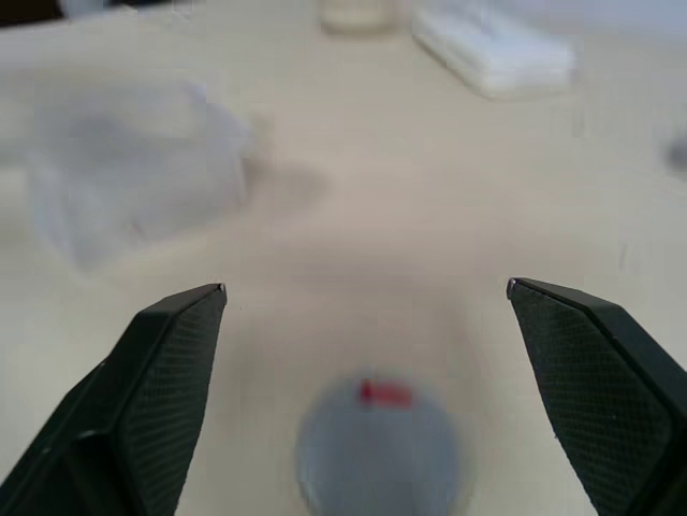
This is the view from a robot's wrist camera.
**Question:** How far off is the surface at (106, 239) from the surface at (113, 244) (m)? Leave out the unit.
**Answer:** 0.004

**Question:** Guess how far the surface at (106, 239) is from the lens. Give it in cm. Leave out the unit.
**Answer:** 22.1

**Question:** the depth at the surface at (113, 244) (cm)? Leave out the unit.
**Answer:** 22.3

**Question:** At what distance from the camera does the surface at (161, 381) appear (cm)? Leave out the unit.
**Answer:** 6.6

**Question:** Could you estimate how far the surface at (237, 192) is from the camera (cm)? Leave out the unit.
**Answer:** 25.8

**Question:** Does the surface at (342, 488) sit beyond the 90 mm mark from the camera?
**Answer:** Yes

